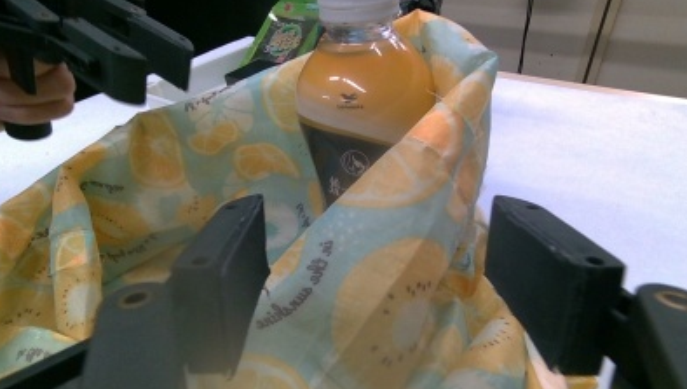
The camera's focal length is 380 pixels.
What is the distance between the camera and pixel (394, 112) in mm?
141
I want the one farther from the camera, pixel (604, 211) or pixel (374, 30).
pixel (604, 211)
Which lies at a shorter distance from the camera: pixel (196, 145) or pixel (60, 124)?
pixel (196, 145)
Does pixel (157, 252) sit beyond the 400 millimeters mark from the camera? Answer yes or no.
No.
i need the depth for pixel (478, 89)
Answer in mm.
120
